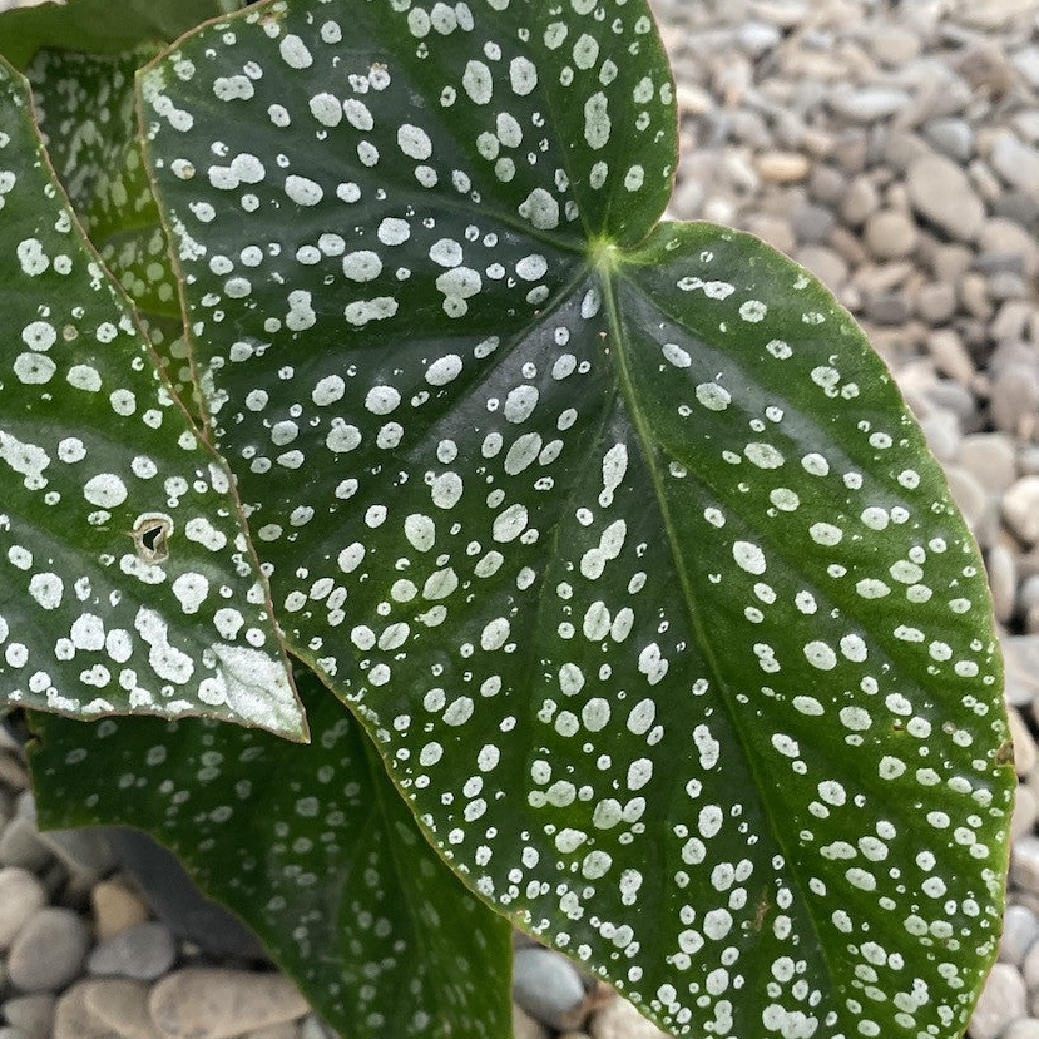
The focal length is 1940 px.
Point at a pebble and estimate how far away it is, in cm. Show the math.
Pixel: (222, 1004)
Edges: (148, 1008), (303, 998)
Apparent size = √((303 − 148)² + (1008 − 998)²) = 155 px
Physical size ≈ 2.9 cm
Depth = focal length × physical size ÷ apparent size = 1940 × 2.9 ÷ 155 = 36.3 cm
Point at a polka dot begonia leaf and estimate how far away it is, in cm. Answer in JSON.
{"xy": [590, 508], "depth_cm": 26.5}
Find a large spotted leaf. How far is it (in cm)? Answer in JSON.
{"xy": [313, 885], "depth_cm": 32.9}
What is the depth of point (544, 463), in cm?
26.3
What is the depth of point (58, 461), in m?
0.237
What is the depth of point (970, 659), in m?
0.261
